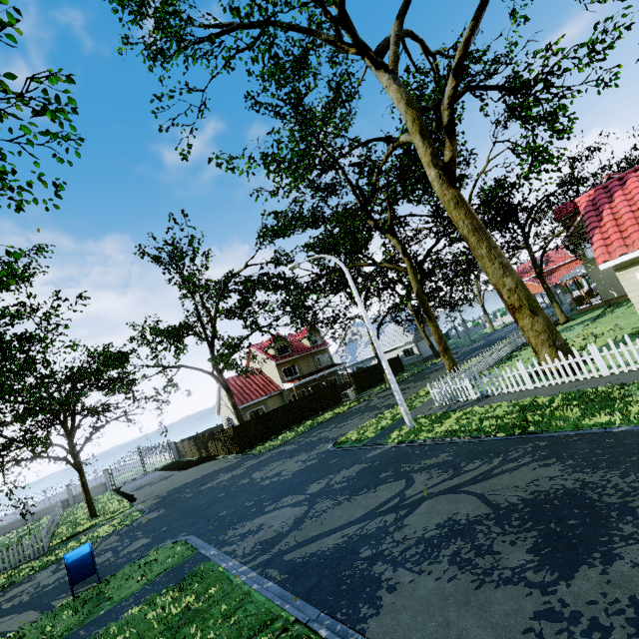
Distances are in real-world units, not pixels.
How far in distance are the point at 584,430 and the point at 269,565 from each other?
26.4 ft

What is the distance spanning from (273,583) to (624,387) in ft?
34.1

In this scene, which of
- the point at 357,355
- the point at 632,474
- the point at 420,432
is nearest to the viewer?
the point at 632,474

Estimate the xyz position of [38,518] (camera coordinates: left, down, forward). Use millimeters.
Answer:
(28232, 20008, 32094)

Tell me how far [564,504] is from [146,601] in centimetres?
917

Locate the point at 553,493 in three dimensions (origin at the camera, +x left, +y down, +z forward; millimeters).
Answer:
(-4245, 3159, 5793)

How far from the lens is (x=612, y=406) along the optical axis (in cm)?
810

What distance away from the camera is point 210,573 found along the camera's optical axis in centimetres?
773

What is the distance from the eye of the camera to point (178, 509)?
1537 centimetres

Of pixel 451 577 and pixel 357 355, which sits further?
pixel 357 355

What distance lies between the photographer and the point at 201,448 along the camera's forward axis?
33.1 meters

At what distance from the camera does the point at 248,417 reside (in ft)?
106

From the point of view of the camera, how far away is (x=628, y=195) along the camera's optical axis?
13.6 meters

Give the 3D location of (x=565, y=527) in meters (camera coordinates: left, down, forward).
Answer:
(-3.77, 3.19, 4.89)

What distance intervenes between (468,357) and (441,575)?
27210 mm

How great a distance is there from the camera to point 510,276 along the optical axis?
1323 centimetres

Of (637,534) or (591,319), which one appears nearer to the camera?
(637,534)

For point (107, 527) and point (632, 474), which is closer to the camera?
point (632, 474)

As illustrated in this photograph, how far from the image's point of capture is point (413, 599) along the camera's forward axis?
4.68 metres

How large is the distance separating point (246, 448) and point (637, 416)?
23803 mm

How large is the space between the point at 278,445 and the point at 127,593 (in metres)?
14.1

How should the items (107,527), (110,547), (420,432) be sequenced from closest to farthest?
1. (420,432)
2. (110,547)
3. (107,527)

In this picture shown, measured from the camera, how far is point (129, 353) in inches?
814
